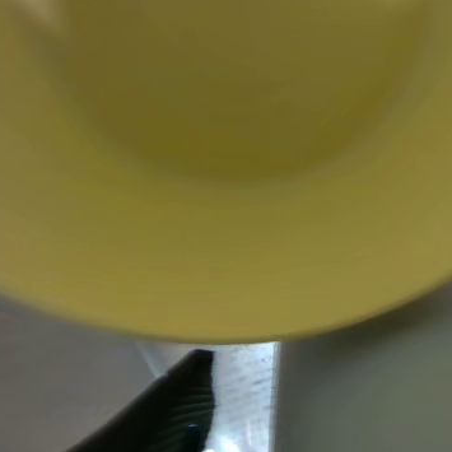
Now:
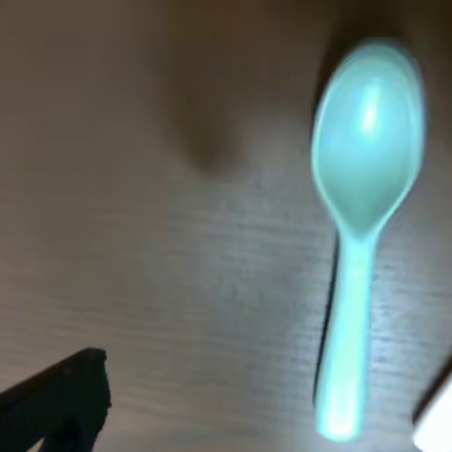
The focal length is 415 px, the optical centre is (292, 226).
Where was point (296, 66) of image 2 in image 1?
out of view
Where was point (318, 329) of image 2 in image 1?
out of view
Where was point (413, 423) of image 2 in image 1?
out of view
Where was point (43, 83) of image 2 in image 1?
out of view
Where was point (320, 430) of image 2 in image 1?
out of view
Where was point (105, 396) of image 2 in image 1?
on the gripper
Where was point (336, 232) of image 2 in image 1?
out of view
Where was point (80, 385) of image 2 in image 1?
on the gripper
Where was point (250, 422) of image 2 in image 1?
out of view
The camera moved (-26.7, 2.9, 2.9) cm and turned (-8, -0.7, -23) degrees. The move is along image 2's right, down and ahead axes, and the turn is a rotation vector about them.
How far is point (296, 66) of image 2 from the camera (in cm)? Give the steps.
In image 1: out of view, so can't triangulate
Estimated depth ≈ 12.0 cm
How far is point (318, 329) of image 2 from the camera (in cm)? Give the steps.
In image 1: out of view, so can't triangulate
Estimated depth ≈ 16.0 cm
